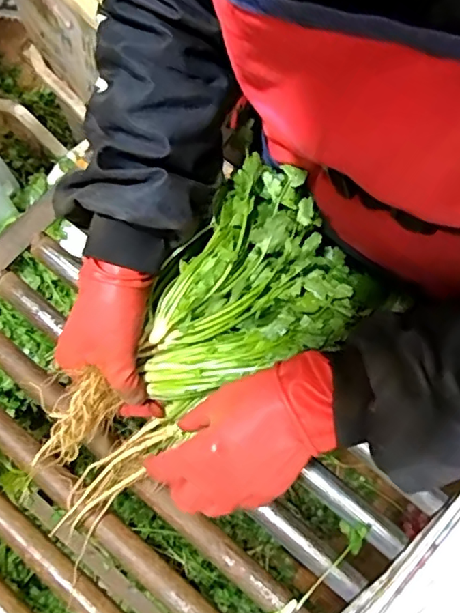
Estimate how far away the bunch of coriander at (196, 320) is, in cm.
43.9
